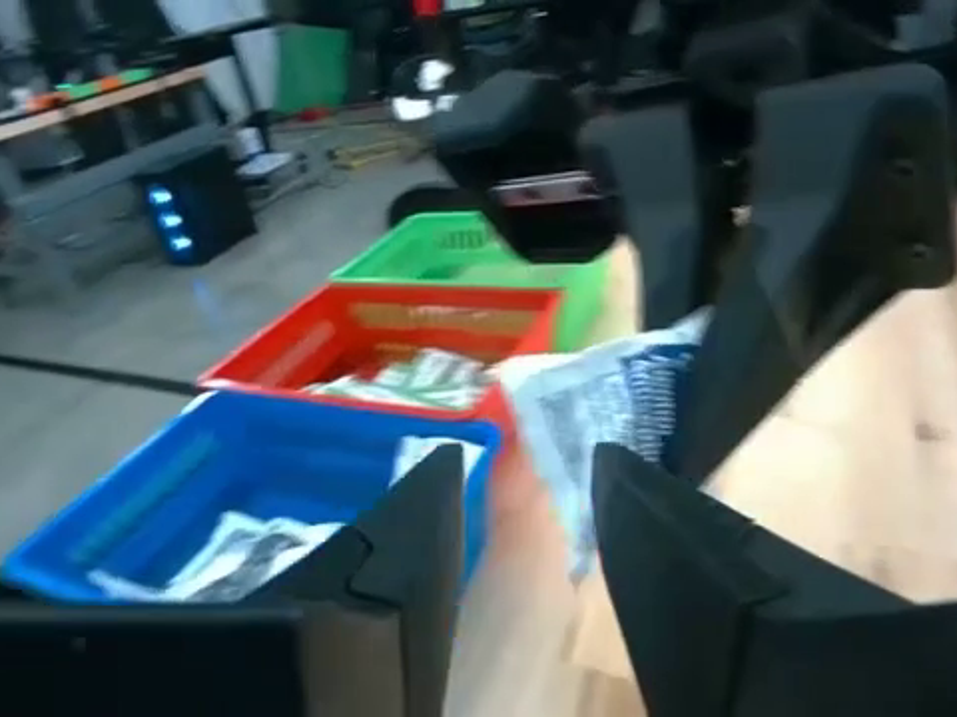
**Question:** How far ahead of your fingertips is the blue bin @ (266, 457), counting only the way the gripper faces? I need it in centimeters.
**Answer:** 18 cm.

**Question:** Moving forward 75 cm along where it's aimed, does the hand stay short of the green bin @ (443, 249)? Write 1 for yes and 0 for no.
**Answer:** 0

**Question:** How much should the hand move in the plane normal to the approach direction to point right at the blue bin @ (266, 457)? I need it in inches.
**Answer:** 4 in left / 4 in down.

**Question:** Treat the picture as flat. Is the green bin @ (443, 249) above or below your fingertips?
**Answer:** Above.

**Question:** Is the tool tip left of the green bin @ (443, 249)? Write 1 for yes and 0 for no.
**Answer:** 0

